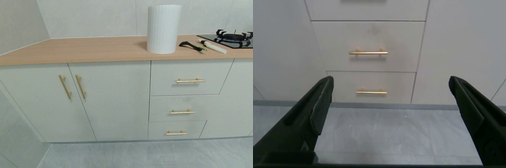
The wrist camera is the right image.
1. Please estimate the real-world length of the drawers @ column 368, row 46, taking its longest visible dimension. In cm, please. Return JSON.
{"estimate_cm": 40.1}
